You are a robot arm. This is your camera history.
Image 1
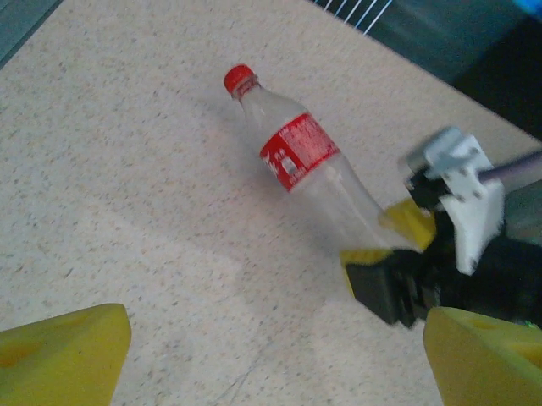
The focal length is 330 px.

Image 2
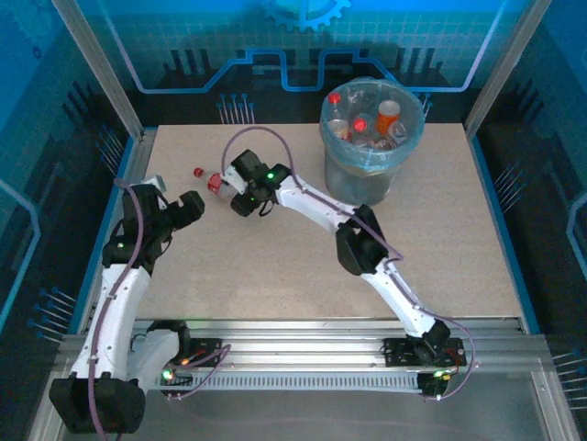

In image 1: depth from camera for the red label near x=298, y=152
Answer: 27.1 centimetres
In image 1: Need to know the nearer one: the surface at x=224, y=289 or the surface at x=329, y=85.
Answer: The surface at x=224, y=289
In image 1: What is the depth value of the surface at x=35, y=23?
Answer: 32.3 centimetres
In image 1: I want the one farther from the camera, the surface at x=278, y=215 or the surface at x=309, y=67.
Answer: The surface at x=309, y=67
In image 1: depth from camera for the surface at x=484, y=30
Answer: 47.2 centimetres
